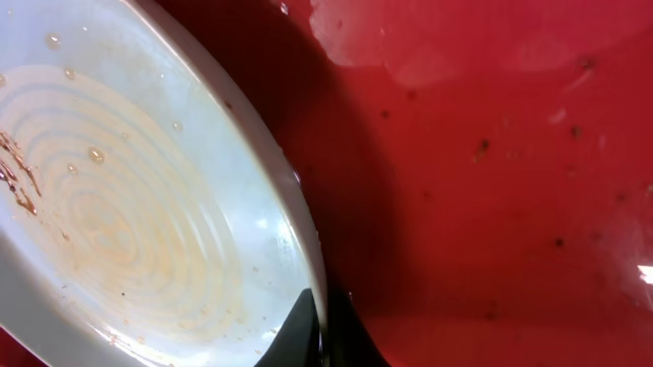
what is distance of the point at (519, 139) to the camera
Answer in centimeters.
Approximately 6.1 cm.
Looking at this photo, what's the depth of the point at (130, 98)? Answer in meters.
Estimated at 0.092 m.
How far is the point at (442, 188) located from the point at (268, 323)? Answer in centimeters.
That's roughly 7.7 cm.
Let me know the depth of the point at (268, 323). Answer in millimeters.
112 mm from the camera.
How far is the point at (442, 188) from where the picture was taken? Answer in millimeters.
Depth: 71 mm.
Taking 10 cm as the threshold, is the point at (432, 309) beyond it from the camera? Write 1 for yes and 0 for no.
0
